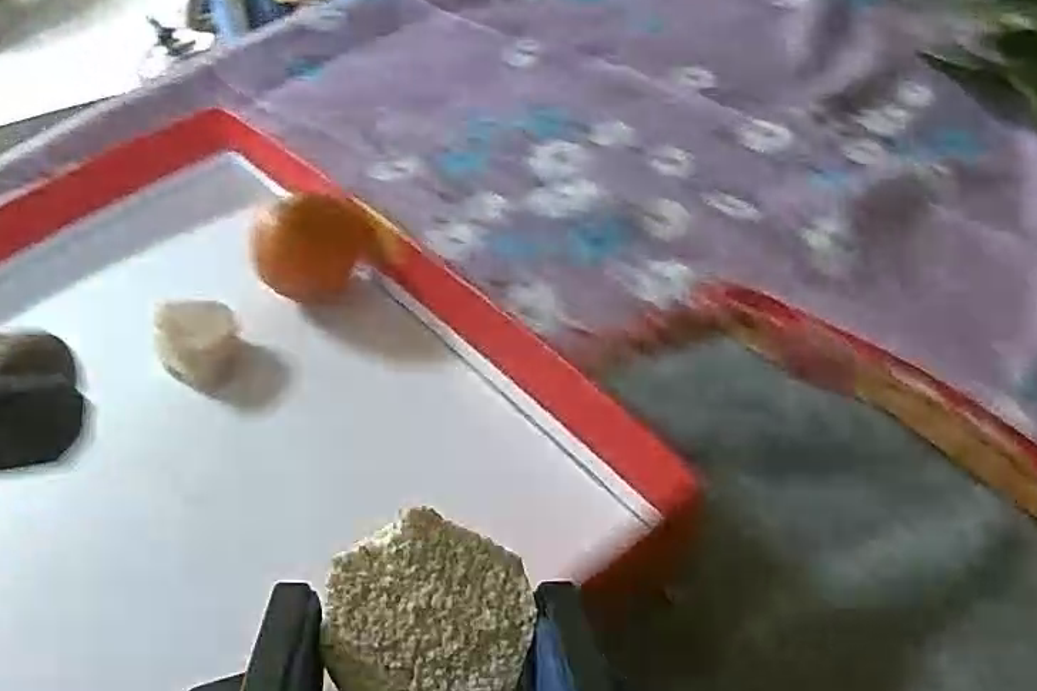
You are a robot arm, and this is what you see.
Operator: Does a 90 mm opening suffice to grasp the orange at (308,242) across its width?
Robot: yes
Operator: between the purple flowered cloth and the orange at (308,242) which is further from camera
Robot: the purple flowered cloth
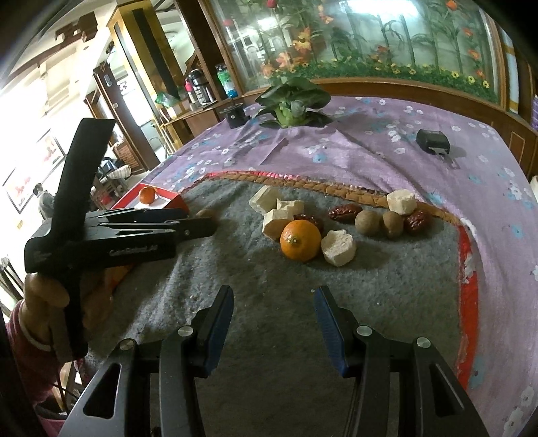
Operator: between the chunk at (339,248) and the purple flowered cloth which is further from camera
Robot: the purple flowered cloth
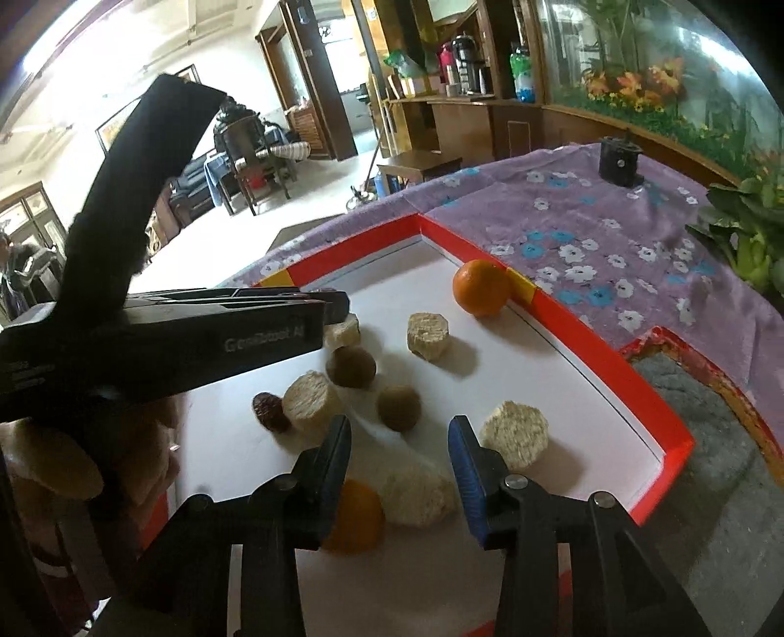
Operator: between the brown round fruit at (268,407) and the red-rimmed white tray which is further from camera
Robot: the brown round fruit
